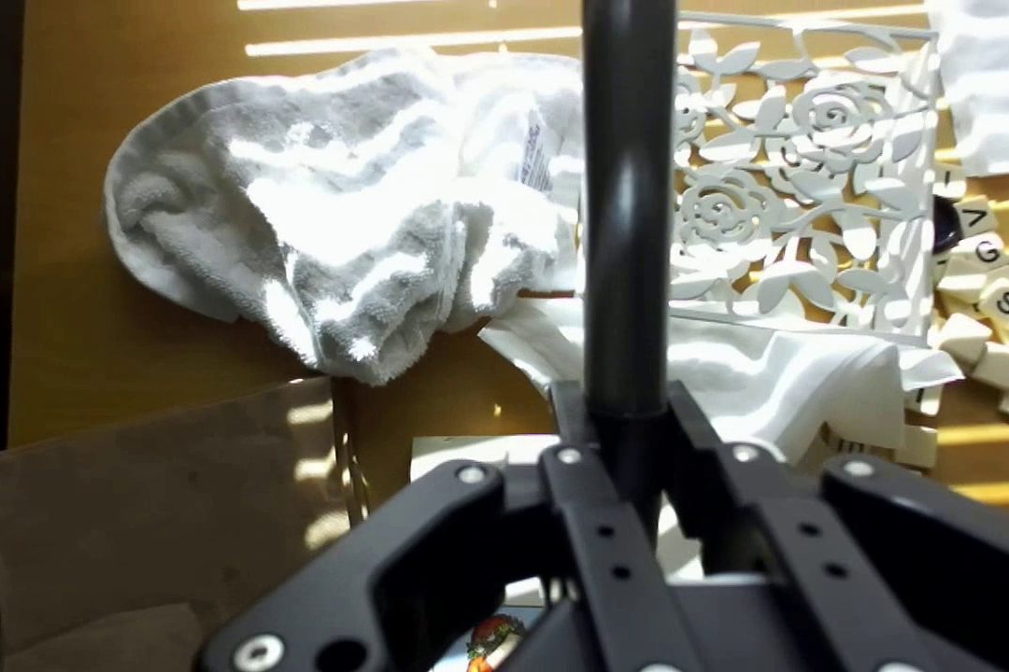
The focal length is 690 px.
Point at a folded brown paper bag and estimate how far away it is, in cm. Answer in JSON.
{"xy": [149, 523], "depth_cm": 31.8}
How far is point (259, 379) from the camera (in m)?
0.33
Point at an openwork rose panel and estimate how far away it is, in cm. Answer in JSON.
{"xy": [831, 118], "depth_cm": 32.5}
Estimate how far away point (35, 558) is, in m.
0.31
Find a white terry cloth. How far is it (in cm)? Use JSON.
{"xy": [354, 206], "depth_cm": 30.5}
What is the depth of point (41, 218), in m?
0.35
